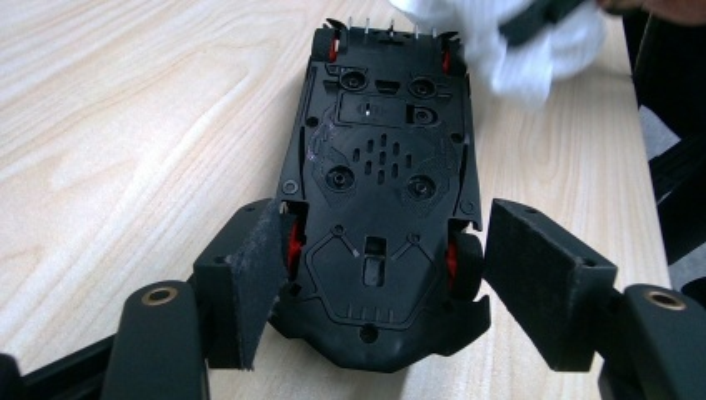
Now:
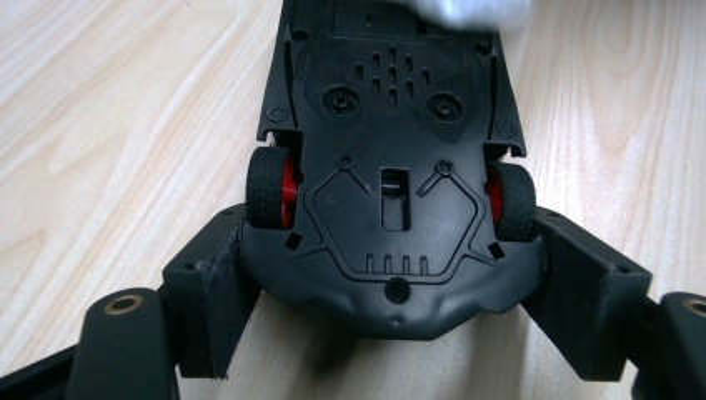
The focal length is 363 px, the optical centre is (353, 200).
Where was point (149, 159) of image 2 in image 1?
[160, 189]
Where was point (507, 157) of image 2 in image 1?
[468, 229]
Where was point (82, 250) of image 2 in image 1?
[84, 271]
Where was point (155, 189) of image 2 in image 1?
[166, 219]
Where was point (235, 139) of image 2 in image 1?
[246, 183]
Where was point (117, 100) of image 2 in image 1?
[128, 127]
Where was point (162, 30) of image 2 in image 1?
[177, 69]
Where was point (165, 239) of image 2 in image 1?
[174, 269]
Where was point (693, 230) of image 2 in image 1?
hidden
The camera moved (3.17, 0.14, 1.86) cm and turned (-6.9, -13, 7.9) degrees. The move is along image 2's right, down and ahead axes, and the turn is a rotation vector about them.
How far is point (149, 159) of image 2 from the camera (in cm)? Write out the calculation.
In image 1: (160, 189)
Lens distortion: small
Without the rotation = (160, 189) rotated by (6.9, 13, -7.9) degrees = (252, 167)
Disparity in x = 252 - 149 = 103 px
Pixels from centre = 252 - 353 = -101 px
Depth = (focal length * move right - pixels from centre * move ahead) / disparity = (363 * 3.17 - (-101) * 1.86) / 103 = (1150.71 - (-187.86)) / 103 = 1338.57 / 103 = 13.0 cm
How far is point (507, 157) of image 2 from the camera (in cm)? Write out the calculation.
In image 1: (468, 229)
Lens distortion: small
Without the rotation = (468, 229) rotated by (6.9, 13, -7.9) degrees = (568, 162)
Disparity in x = 568 - 507 = 61 px
Pixels from centre = 568 - 353 = 215 px
Depth = (focal length * move right - pixels from centre * move ahead) / disparity = (363 * 3.17 - 215 * 1.86) / 61 = (1150.71 - 399.9) / 61 = 750.81 / 61 = 12.3 cm
